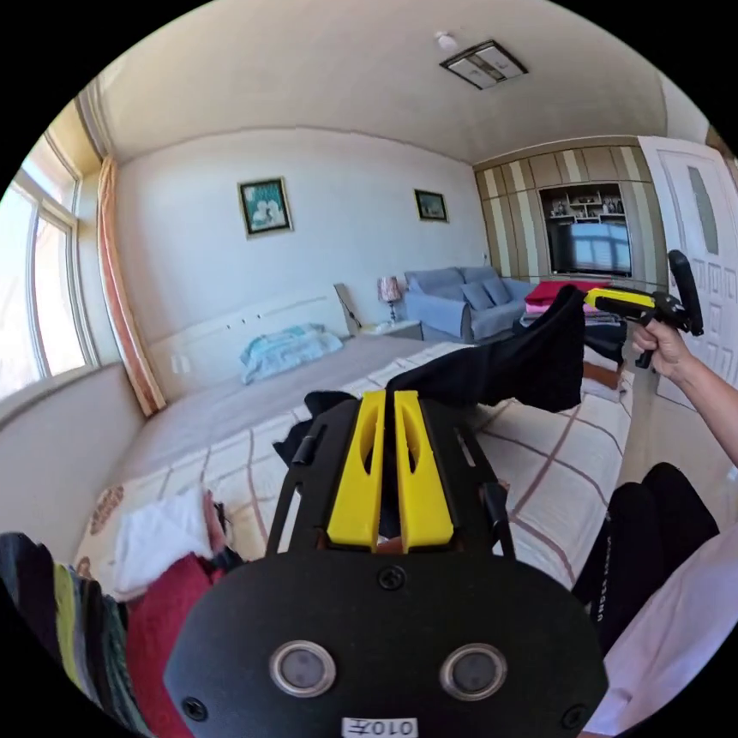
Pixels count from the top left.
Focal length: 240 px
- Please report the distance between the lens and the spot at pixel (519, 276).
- Around 3.42 metres.
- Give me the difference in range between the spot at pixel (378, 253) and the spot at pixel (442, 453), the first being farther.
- Around 2.53 metres.
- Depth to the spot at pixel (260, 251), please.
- Around 2.02 metres.
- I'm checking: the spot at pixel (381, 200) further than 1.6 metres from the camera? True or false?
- True.
